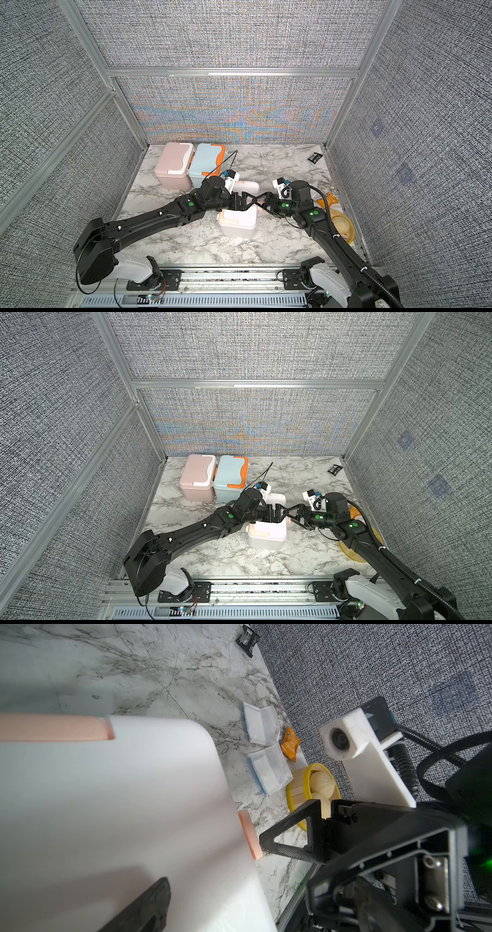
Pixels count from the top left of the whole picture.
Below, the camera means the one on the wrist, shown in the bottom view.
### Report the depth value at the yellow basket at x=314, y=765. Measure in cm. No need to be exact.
Roughly 45 cm from the viewpoint.

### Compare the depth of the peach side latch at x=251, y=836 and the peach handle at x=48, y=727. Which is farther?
The peach side latch, it's more distant.

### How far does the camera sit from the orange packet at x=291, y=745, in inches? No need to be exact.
It's about 19 in away.

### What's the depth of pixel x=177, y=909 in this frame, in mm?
It's roughly 115 mm from the lens.

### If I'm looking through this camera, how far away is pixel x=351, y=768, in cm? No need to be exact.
Depth: 14 cm.

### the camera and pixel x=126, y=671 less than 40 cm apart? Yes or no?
Yes.

